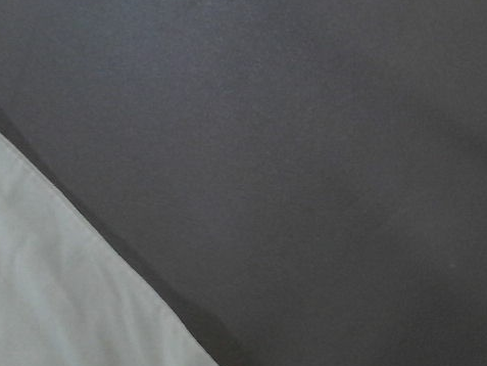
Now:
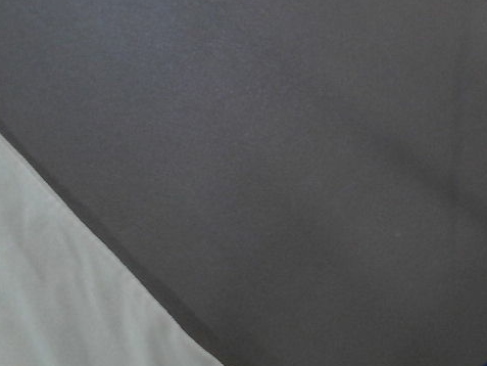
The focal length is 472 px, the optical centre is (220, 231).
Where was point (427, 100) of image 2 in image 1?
[480, 120]
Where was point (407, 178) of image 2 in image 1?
[461, 204]
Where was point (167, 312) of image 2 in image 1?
[209, 347]
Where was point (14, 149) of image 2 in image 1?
[50, 182]
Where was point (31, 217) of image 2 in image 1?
[68, 251]
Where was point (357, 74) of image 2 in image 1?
[403, 94]
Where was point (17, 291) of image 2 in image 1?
[58, 327]
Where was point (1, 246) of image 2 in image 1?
[40, 281]
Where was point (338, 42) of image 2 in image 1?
[381, 61]
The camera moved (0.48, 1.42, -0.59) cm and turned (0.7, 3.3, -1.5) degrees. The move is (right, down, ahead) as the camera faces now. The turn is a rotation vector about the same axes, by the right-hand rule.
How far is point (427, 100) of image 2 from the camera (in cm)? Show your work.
Same point in image 1: (480, 120)
Lens distortion: small
With the camera's turn undone = (480, 120) rotated by (-0.7, -3.3, 1.5) degrees = (448, 135)
Parallax in y = 135 − 100 = 35 px
Pixels from centre = 135 − 231 = -96 px
Depth = (focal length × move down − pixels from centre × move ahead) ÷ parallax = (472 × 1.42 − (-96) × (-0.59)) ÷ 35 = (670.24 − 56.64) ÷ 35 = 613.6 ÷ 35 = 17.5 cm
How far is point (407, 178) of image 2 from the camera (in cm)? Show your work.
Same point in image 1: (461, 204)
Lens distortion: small
With the camera's turn undone = (461, 204) rotated by (-0.7, -3.3, 1.5) degrees = (428, 216)
Parallax in y = 216 − 178 = 38 px
Pixels from centre = 216 − 231 = -15 px
Depth = (focal length × move down − pixels from centre × move ahead) ÷ parallax = (472 × 1.42 − (-15) × (-0.59)) ÷ 38 = (670.24 − 8.85) ÷ 38 = 661.39 ÷ 38 = 17.4 cm
